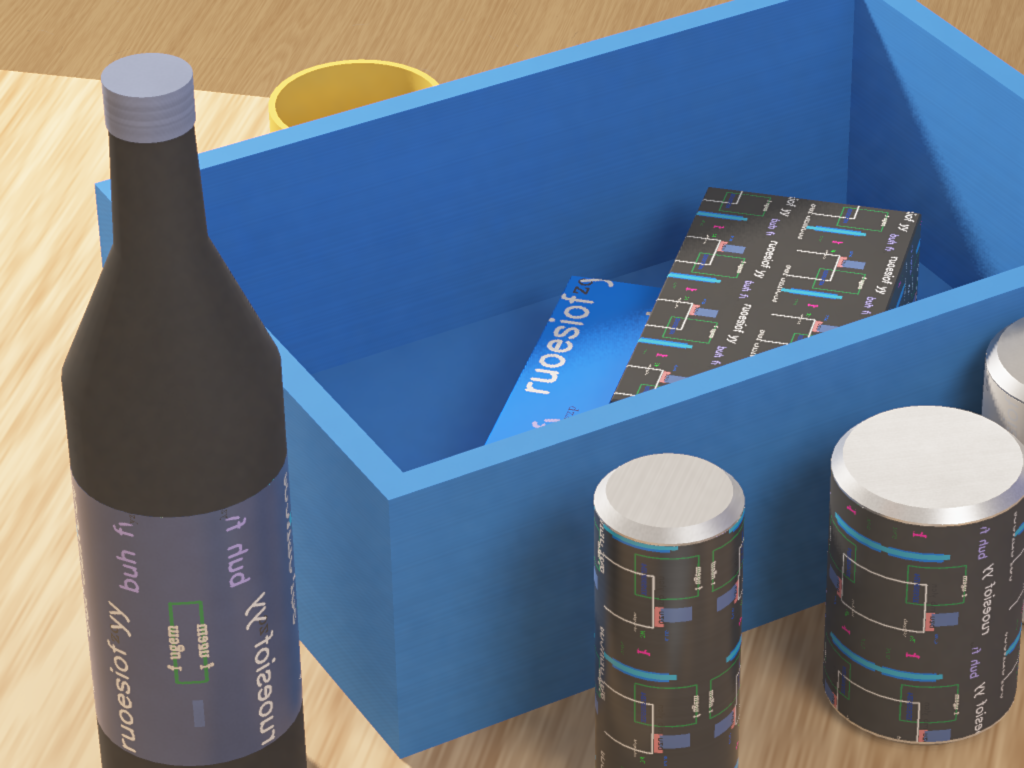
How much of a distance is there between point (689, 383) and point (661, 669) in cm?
12.4

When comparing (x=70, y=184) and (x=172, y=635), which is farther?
(x=70, y=184)

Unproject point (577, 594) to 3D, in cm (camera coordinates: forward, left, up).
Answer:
(134.4, -2.5, -8.0)

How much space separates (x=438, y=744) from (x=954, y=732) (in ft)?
0.637

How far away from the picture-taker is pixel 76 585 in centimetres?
143.4

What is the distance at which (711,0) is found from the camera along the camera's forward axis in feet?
11.712

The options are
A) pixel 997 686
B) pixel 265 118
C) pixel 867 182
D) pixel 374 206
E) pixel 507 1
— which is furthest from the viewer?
pixel 507 1

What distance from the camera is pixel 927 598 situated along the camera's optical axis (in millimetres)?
1298

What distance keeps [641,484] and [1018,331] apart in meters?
0.201

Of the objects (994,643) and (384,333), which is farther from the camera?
(384,333)

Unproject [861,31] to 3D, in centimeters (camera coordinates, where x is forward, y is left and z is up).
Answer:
(160.8, -15.8, 15.9)

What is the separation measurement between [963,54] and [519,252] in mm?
213

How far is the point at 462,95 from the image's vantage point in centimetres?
152.0

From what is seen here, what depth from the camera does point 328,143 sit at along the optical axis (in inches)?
58.93

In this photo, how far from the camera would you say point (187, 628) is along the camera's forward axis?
4.074 ft

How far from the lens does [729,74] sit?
159.0 centimetres

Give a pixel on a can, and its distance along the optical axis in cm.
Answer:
[924, 575], 129.2 cm

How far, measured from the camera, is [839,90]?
1.628 metres
